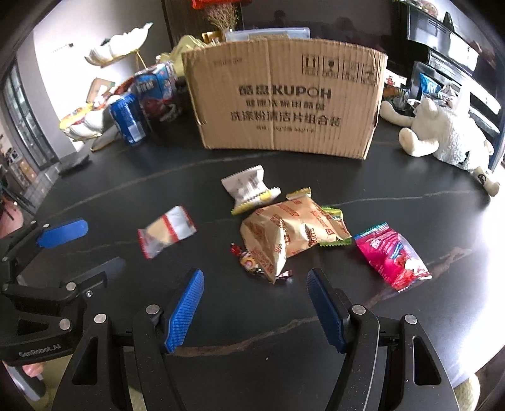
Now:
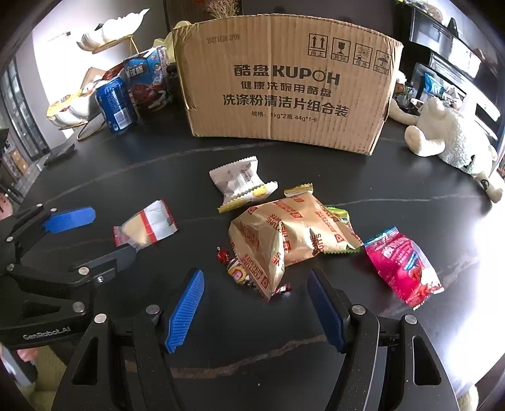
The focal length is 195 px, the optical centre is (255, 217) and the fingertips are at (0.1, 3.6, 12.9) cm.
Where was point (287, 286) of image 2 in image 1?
[289, 273]
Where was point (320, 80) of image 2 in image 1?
[314, 96]
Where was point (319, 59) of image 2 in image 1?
[312, 77]
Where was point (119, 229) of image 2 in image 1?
[143, 232]
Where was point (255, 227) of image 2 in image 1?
[262, 225]
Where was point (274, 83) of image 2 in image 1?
[274, 101]
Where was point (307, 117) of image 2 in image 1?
[305, 129]
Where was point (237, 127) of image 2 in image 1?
[244, 140]
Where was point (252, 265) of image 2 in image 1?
[260, 255]
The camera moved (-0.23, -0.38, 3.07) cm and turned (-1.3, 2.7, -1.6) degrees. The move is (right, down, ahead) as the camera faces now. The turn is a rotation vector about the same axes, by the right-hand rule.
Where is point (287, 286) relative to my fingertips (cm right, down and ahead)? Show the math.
In image 1: (289, 273)
Lens distortion: too large to triangulate
Depth by eye: about 12.4 cm
Right of the camera: about 2.2 cm
Down from the camera: about 4.6 cm
Offset = (right, down, depth) - fingertips = (2.2, 4.6, 12.4) - (0.1, 3.6, 12.9) = (2.1, 1.0, -0.5) cm
Would the fingertips close on that exact spot? maybe
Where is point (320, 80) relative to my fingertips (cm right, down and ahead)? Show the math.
In image 1: (314, 96)
Lens distortion: too large to triangulate
Depth by eye: about 14.5 cm
Right of the camera: about 6.2 cm
Down from the camera: about -13.1 cm
Offset = (right, down, depth) - fingertips = (6.2, -13.1, 14.5) - (0.1, 3.6, 12.9) = (6.1, -16.7, 1.6) cm
Would the fingertips close on that exact spot? no
